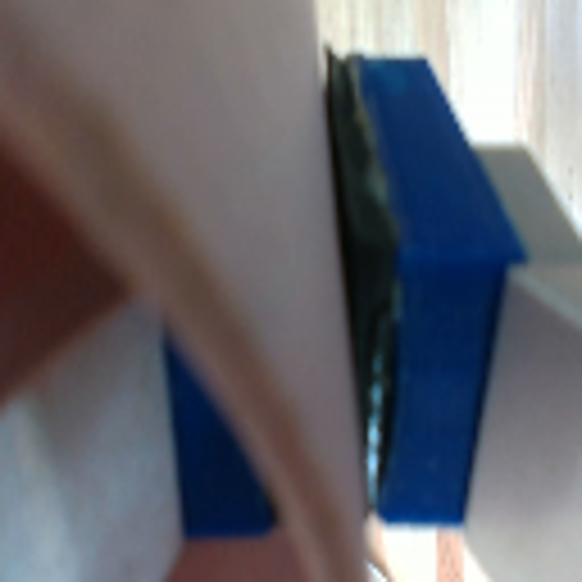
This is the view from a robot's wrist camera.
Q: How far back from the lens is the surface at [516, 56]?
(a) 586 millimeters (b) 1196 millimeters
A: (a) 586 millimeters
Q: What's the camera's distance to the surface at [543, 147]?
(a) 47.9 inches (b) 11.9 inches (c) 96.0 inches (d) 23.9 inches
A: (d) 23.9 inches
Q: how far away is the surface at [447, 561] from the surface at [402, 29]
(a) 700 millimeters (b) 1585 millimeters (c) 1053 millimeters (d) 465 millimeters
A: (a) 700 millimeters
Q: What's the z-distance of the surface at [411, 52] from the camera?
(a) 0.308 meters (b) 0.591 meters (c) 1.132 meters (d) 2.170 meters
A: (b) 0.591 meters
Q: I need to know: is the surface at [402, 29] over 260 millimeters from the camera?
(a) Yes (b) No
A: (a) Yes
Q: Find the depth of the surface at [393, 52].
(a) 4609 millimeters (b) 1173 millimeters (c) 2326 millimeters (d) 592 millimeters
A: (d) 592 millimeters
